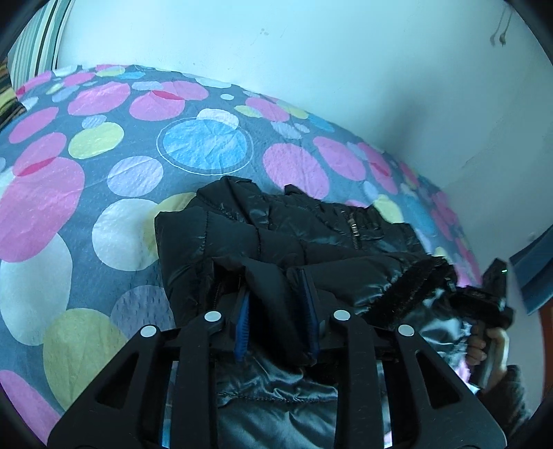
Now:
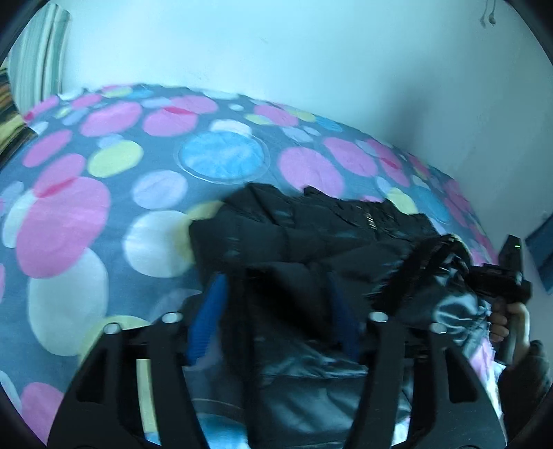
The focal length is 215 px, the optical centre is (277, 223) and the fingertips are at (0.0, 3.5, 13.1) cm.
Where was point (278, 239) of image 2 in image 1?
[251, 240]
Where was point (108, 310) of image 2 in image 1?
[69, 301]
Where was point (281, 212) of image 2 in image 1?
[257, 211]
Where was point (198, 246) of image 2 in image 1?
[163, 240]
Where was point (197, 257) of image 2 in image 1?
[161, 252]
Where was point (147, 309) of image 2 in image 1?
[108, 304]
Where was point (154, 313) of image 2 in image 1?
[114, 308]
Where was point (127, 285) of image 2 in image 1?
[90, 277]
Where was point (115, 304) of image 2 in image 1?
[78, 295]
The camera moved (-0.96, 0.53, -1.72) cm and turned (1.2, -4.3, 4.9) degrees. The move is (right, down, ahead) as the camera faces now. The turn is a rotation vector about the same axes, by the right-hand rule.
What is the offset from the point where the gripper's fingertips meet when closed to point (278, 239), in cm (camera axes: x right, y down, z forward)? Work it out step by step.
Match in image 1: (251, 240)
Lens distortion: small
With the camera's turn undone = (251, 240) rotated by (-1.2, 4.3, -4.9) degrees = (269, 246)
Disparity in x = 269 - 278 = -9 px, too small to triangulate
Depth by eye ~ 20.1 cm
Right of the camera = (x - centre x) * depth / focal length = (278 - 277) * 20.1 / 215 = 0.1 cm
Down from the camera = (y - centre y) * depth / focal length = (239 - 223) * 20.1 / 215 = 1.5 cm
From the fingertips = (right, down, depth) - fingertips = (0.1, 1.5, 20.1) - (0.0, 3.5, 13.1) = (0.1, -2.0, 7.0) cm
Between the fingers? no
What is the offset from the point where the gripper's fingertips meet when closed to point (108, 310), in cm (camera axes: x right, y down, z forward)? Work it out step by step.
Match in image 1: (69, 301)
Lens distortion: too large to triangulate
Depth by eye ~ 13.6 cm
Right of the camera ~ -15.4 cm
Down from the camera ~ 7.9 cm
From the fingertips = (right, down, depth) - fingertips = (-15.4, 7.9, 13.6) - (0.0, 3.5, 13.1) = (-15.4, 4.4, 0.5) cm
Between the fingers? no
